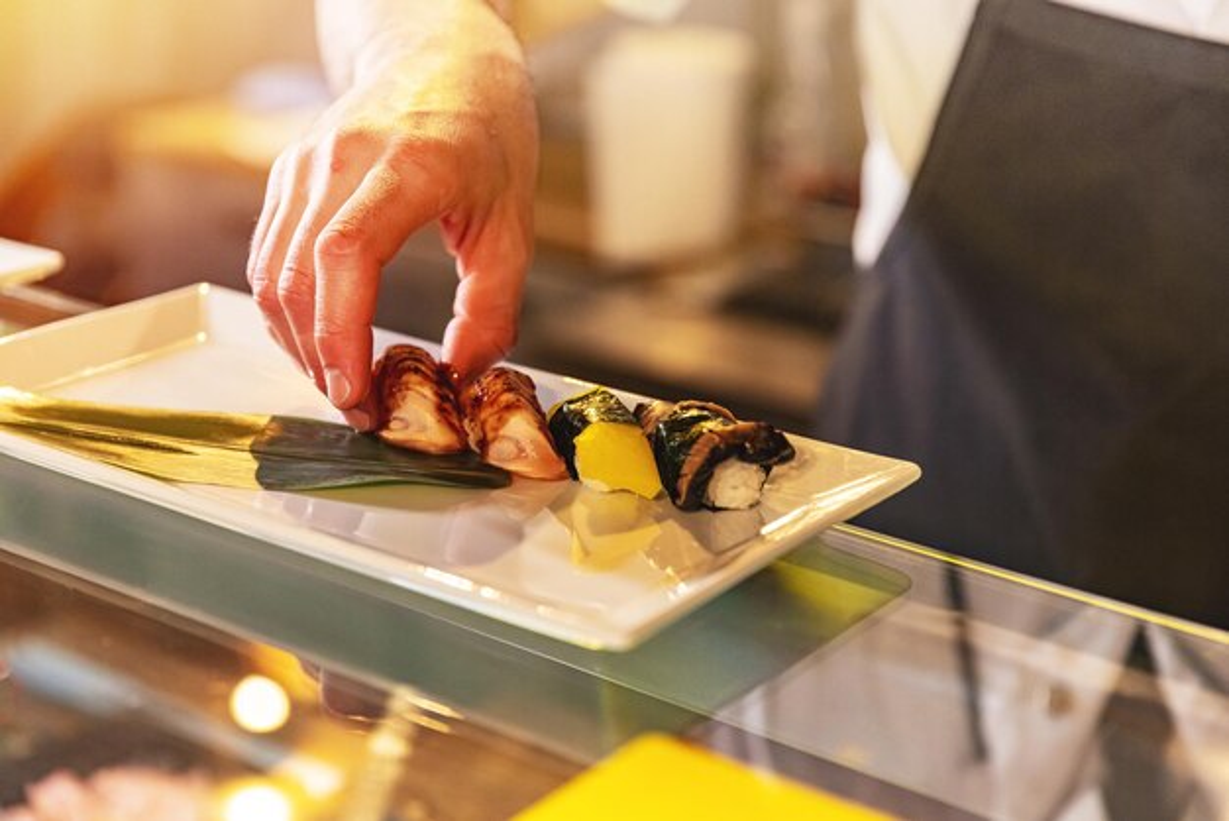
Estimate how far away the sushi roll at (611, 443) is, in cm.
102.1
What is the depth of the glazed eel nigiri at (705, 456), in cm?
100.2
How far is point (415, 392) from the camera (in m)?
1.057
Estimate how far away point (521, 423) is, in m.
1.038
